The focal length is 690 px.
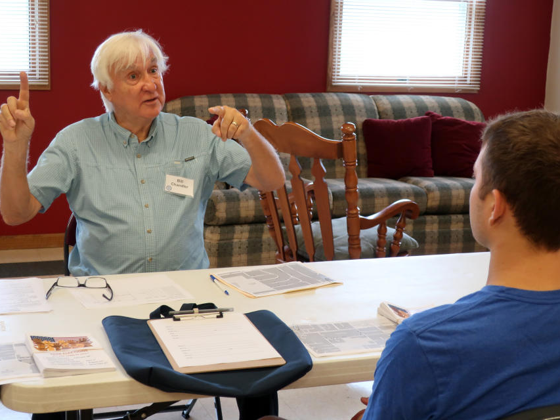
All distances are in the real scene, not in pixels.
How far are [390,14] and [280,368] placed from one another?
472 cm

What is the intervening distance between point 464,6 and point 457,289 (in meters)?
4.42

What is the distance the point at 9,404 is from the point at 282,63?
14.4 feet

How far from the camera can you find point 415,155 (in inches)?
188

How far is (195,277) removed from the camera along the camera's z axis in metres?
1.74

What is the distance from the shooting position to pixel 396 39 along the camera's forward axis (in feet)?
18.0

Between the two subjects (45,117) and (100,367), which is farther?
(45,117)

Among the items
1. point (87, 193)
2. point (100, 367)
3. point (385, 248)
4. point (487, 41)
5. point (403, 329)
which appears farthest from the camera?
point (487, 41)

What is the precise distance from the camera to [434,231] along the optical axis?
14.5 ft

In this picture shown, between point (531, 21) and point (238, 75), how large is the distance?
101 inches

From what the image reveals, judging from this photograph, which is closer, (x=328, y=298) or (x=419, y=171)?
(x=328, y=298)

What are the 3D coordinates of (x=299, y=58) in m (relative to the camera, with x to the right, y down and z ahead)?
(0.15, -1.16, 5.26)

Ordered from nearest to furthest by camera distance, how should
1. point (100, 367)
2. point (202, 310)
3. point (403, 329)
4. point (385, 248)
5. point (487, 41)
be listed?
point (403, 329), point (100, 367), point (202, 310), point (385, 248), point (487, 41)

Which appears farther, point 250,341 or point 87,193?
point 87,193

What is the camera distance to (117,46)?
2105 mm

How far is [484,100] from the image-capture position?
5.80m

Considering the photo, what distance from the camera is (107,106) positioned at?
7.27 ft

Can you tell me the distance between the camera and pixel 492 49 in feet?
18.8

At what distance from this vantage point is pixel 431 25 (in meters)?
5.55

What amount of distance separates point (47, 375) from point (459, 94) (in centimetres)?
511

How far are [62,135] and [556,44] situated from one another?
16.0ft

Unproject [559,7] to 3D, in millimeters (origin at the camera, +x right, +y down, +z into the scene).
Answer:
(2323, -1682, 5716)

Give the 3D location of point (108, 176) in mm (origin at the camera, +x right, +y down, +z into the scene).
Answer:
(-520, -103, 2086)
